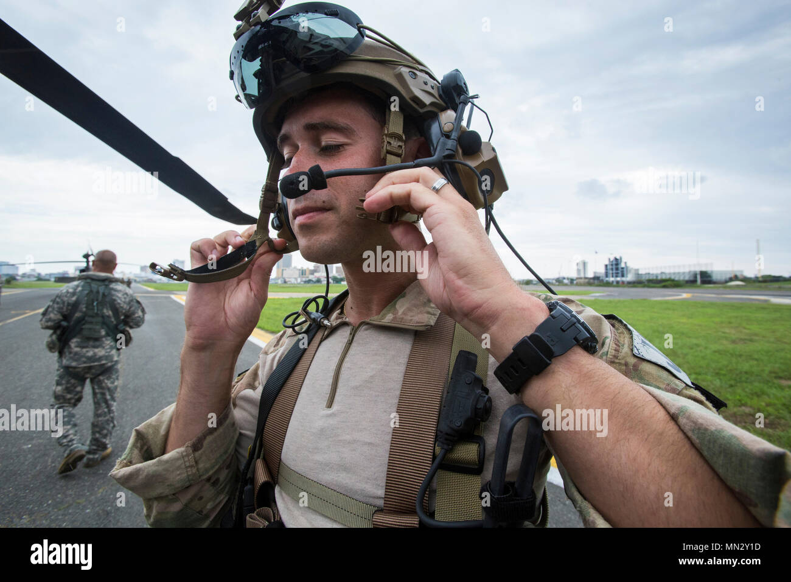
Prompt: If I'm looking through this camera, how far away is the black wristwatch?
a) 219mm b) 334mm
Response: b)

Prompt: how far away is the chin strap buckle at pixel (387, 215) from the camera in this shot
a) 794mm b) 447mm c) 252mm d) 142mm
Response: b)

Prompt: So how far away from us is point (603, 396) in this picture?
a) 147mm b) 320mm c) 698mm d) 67mm
Response: b)

Prompt: From where this photo was taken, how far away is the camouflage sleeve at pixel (181, 473)?
a) 457mm b) 765mm
Response: a)

Prompt: please estimate depth for point (366, 434)
a) 427mm b) 698mm c) 1140mm d) 262mm
Response: a)

Prompt: Find the distance between the tinted goggle lens and the camera.
a) 289mm b) 882mm c) 505mm d) 1542mm
Response: c)

Prompt: Depth of point (470, 158) from the viewer?
a) 939mm b) 261mm c) 496mm d) 1780mm
Response: c)

